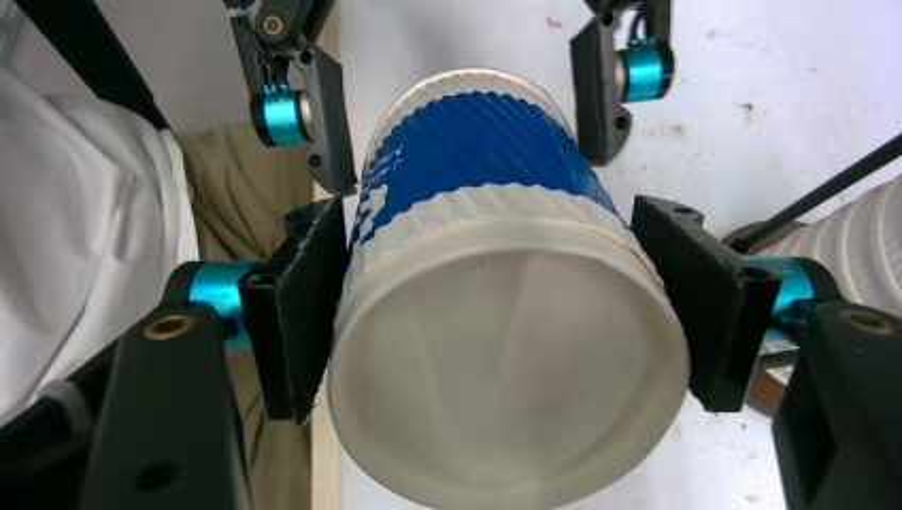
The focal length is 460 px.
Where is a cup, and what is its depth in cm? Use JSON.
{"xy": [500, 319], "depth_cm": 7.2}
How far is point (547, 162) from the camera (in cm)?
8.4
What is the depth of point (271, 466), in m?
0.293
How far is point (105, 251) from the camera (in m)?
0.278
